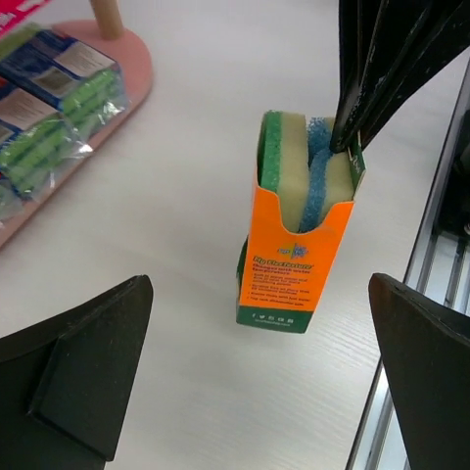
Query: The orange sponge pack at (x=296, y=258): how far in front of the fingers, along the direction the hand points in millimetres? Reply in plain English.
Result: In the gripper's forward direction, the gap from the tips to the orange sponge pack at (x=296, y=258) measures 37 mm.
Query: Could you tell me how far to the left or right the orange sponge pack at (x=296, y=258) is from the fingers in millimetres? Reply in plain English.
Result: In the left-right direction, the orange sponge pack at (x=296, y=258) is displaced from the claw by 19 mm right.
